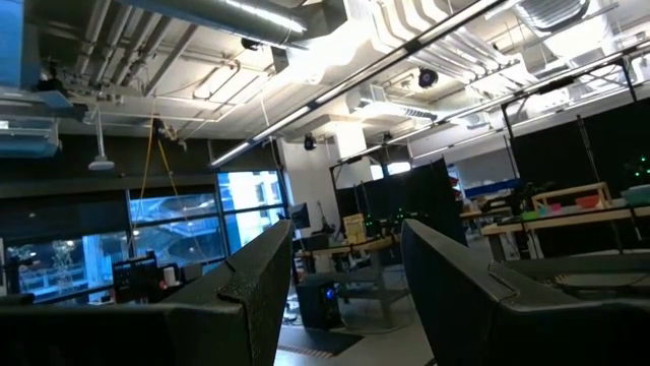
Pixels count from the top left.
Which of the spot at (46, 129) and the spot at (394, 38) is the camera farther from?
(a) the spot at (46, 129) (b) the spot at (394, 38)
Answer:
(a)
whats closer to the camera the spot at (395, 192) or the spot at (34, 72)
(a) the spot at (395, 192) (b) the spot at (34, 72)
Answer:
(b)
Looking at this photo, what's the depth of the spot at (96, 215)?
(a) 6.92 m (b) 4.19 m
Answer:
(b)
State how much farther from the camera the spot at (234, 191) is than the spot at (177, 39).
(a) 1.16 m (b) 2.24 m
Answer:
(b)
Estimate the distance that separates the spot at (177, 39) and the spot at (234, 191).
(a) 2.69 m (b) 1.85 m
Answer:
(a)
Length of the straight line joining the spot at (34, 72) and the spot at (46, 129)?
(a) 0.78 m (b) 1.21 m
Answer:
(b)
